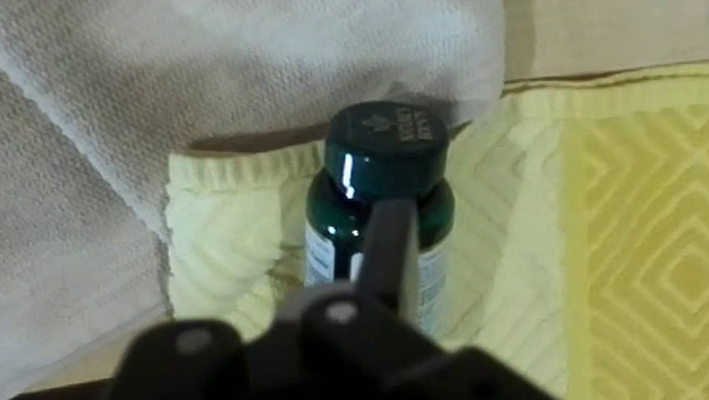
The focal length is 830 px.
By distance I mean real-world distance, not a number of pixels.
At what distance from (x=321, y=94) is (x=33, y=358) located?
0.157 meters

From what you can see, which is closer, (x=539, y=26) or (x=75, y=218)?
(x=539, y=26)

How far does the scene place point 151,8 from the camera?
30.5cm

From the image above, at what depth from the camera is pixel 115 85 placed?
1.025 feet

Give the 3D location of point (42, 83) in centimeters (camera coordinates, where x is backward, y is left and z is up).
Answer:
(-30.8, 10.6, 4.1)

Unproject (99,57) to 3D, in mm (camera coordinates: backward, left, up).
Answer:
(-308, 88, 51)

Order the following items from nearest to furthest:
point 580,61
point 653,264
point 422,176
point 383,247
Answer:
1. point 383,247
2. point 422,176
3. point 580,61
4. point 653,264

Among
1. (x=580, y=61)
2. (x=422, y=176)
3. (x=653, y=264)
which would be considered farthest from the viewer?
(x=653, y=264)

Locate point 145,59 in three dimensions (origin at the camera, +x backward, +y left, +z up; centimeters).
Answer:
(-31.1, 7.3, 5.1)

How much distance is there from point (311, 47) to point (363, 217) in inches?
2.67

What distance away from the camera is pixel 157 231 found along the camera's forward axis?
33.6 centimetres

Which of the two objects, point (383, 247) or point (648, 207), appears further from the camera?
point (648, 207)

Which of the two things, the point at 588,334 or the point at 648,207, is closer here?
the point at 648,207

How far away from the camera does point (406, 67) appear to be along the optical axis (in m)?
0.307

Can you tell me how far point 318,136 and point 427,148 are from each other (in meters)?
0.057

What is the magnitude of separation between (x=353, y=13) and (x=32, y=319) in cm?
17.3

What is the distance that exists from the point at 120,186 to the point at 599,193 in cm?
18.6

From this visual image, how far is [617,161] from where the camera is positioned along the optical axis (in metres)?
0.328

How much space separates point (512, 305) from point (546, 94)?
3.89 inches

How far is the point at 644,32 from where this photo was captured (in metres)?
0.307

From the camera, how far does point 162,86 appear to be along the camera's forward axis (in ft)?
1.034

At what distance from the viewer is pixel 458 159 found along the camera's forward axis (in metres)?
0.330

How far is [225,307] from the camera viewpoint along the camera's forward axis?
34.3cm
